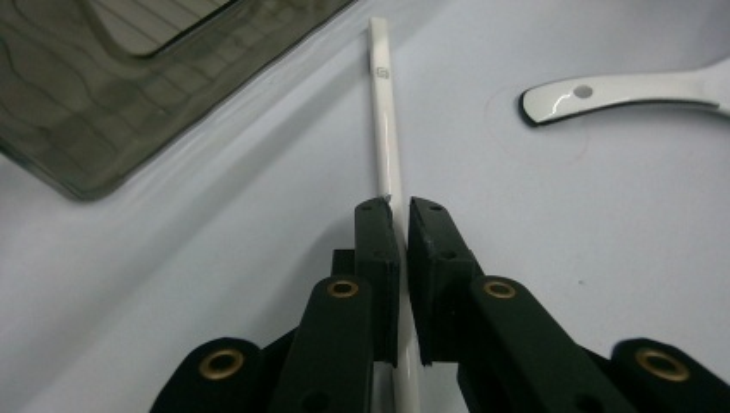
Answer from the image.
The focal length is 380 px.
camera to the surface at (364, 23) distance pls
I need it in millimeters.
Roughly 160 mm from the viewpoint.
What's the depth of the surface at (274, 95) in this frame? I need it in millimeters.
Close to 140 mm.
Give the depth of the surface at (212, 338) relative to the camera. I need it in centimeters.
Somewhere near 10.2 cm.
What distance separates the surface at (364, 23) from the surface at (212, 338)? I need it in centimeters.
13.5 cm
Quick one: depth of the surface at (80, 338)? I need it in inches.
Estimated at 3.9 in.
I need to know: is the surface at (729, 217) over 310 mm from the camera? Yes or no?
No.
